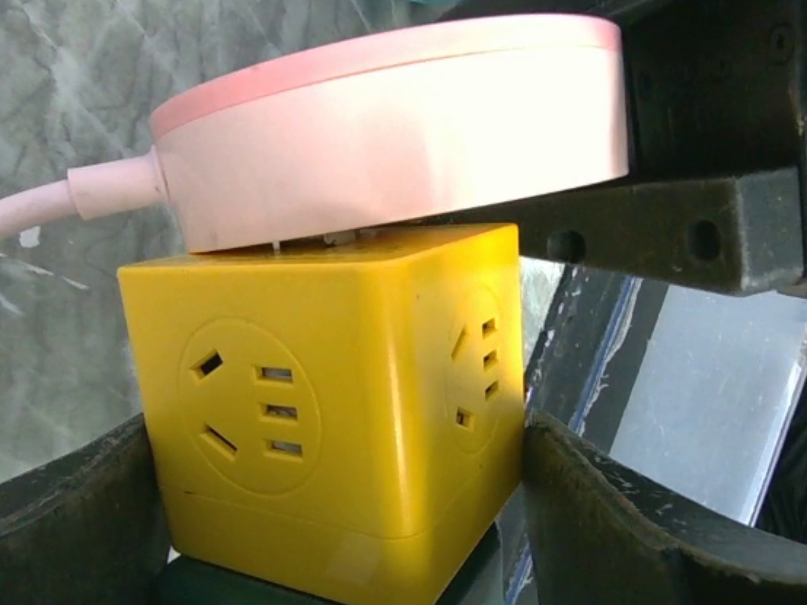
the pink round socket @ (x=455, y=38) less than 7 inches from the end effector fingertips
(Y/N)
Y.
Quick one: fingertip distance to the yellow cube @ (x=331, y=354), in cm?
5.6
